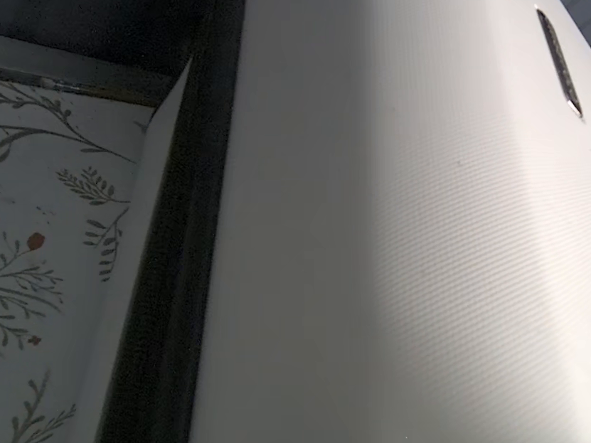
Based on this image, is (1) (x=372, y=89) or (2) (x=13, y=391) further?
(2) (x=13, y=391)

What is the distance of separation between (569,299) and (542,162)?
0.03m

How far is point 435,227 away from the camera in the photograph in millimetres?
96

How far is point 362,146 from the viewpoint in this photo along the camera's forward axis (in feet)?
0.36

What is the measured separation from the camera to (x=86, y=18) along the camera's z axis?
35.1cm

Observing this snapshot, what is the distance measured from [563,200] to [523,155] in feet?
0.05

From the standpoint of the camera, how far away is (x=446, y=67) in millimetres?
114

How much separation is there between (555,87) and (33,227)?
24.5 centimetres

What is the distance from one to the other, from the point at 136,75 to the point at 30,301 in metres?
0.17

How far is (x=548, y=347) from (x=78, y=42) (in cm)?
35.5

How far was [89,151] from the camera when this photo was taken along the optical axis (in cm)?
31.2

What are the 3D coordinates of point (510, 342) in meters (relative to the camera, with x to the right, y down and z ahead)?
(0.041, 0.022, 0.084)

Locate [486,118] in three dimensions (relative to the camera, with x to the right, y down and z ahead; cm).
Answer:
(4.4, -2.3, 10.7)

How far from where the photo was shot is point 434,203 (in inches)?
3.84

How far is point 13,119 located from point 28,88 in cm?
2.2

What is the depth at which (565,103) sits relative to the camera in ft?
0.44

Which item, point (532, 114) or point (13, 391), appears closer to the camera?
point (532, 114)

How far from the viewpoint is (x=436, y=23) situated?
12.3 centimetres

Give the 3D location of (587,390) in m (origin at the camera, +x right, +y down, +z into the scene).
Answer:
(0.056, 0.031, 0.080)

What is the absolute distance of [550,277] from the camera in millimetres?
89
